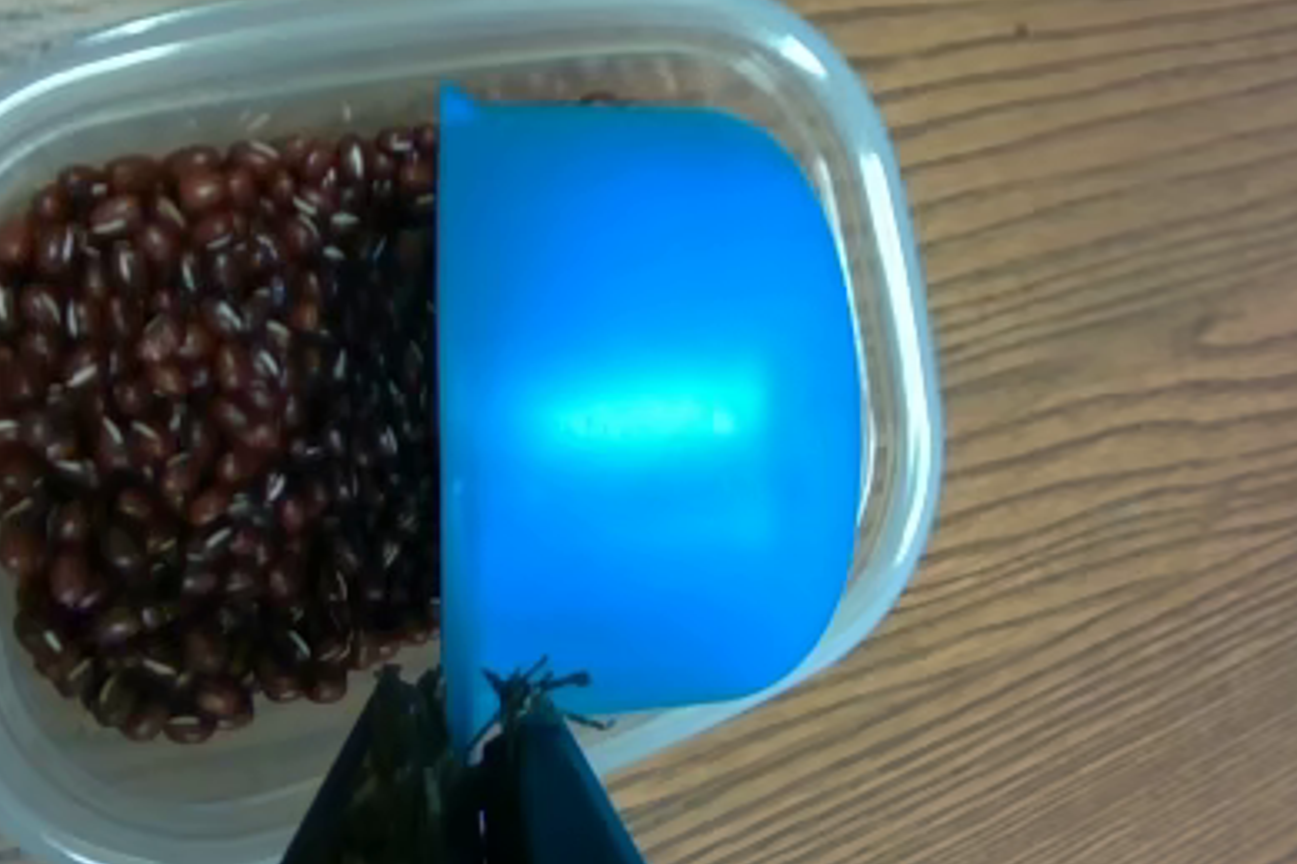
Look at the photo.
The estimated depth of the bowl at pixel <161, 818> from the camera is 141 millimetres.
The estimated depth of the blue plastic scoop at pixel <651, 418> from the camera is 101 millimetres.
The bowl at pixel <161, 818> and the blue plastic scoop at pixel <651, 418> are 89 millimetres apart.
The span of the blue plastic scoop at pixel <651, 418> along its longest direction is 66 millimetres.
